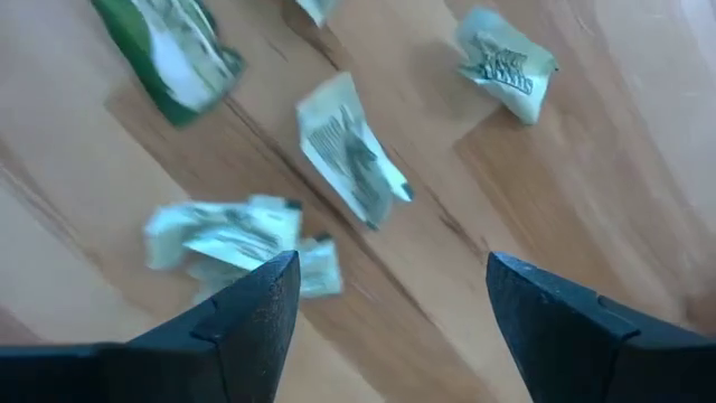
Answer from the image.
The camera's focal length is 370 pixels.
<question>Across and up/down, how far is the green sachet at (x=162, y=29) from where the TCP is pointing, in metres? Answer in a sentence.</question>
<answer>Translate 0.084m left and 0.069m up.</answer>
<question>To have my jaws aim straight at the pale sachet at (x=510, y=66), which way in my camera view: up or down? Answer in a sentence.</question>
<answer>Go up.</answer>
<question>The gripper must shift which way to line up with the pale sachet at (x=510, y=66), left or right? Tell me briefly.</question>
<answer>Right, no doubt.</answer>
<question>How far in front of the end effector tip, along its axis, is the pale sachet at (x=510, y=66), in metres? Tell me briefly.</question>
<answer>Estimated 0.057m.</answer>
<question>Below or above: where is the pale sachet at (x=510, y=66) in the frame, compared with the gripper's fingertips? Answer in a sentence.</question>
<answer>In the frame, the pale sachet at (x=510, y=66) is above the gripper's fingertips.</answer>
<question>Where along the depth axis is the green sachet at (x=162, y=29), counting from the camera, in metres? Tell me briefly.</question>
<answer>About 0.132m from the camera.</answer>
